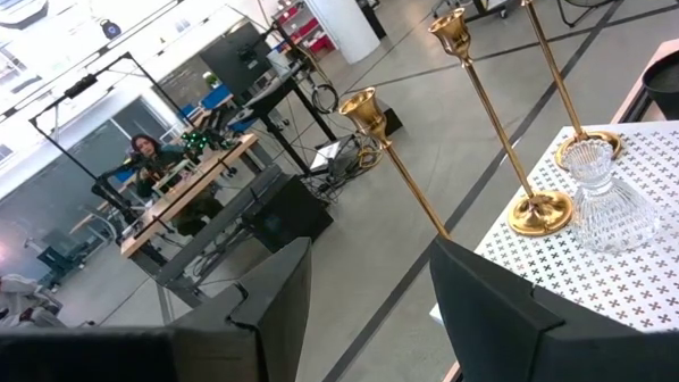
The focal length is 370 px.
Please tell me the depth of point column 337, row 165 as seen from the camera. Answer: I'd say 3479 millimetres.
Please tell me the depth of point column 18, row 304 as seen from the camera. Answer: I'd say 3779 millimetres.
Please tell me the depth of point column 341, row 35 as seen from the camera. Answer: I'd say 5473 millimetres.
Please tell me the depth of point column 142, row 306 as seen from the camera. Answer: I'd say 3922 millimetres.
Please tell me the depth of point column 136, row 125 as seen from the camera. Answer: I'd say 4813 millimetres.
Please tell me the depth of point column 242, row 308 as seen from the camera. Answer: I'd say 64 millimetres.
